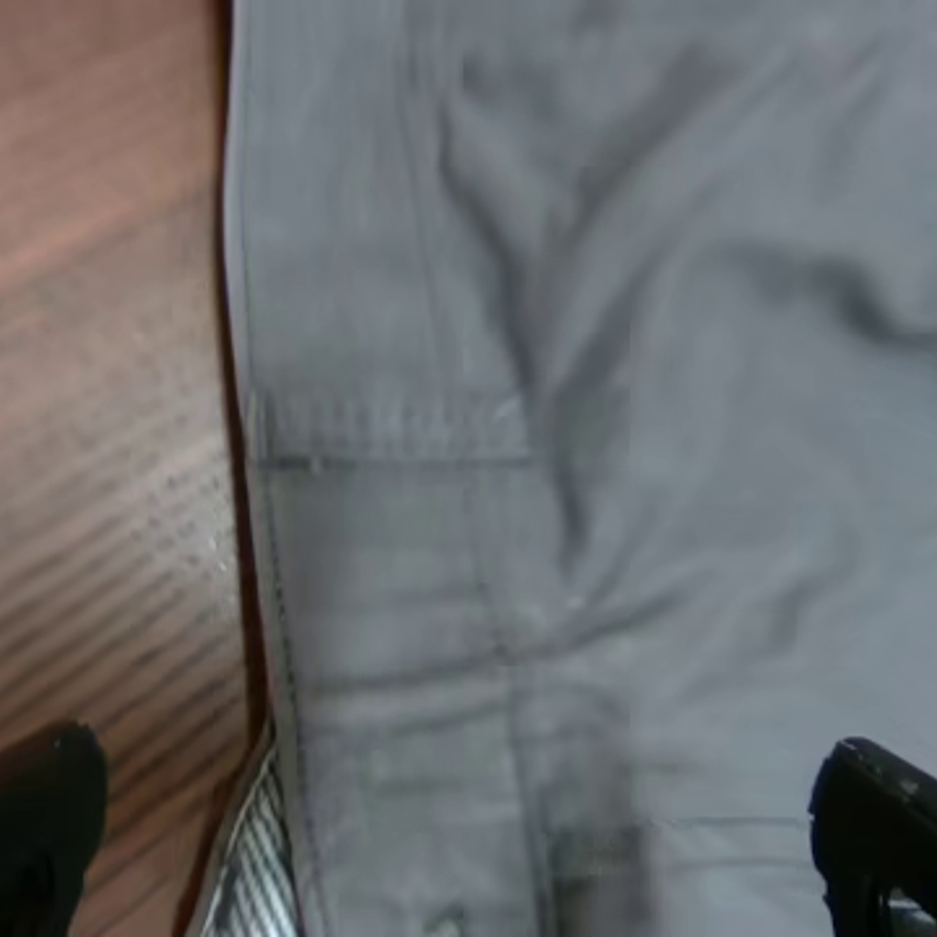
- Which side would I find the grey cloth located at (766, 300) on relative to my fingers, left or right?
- right
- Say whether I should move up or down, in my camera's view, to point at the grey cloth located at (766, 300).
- up
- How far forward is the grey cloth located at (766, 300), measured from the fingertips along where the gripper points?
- about 10.8 centimeters
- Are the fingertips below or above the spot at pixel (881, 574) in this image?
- below
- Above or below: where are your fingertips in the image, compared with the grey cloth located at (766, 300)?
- below
